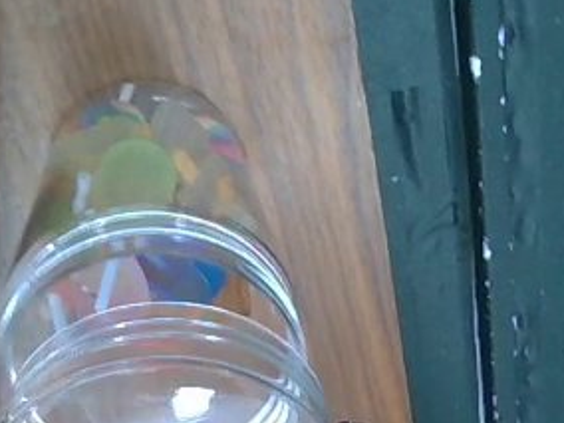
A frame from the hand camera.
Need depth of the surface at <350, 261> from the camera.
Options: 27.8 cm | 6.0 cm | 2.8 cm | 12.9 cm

27.8 cm

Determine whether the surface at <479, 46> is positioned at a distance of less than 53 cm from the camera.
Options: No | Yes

Yes

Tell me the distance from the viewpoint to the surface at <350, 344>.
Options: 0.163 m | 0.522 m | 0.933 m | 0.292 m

0.292 m

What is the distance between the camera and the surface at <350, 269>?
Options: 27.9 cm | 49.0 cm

27.9 cm

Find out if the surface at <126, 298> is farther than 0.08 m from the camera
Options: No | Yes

Yes

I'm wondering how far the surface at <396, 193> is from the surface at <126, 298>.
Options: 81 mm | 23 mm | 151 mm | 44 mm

151 mm

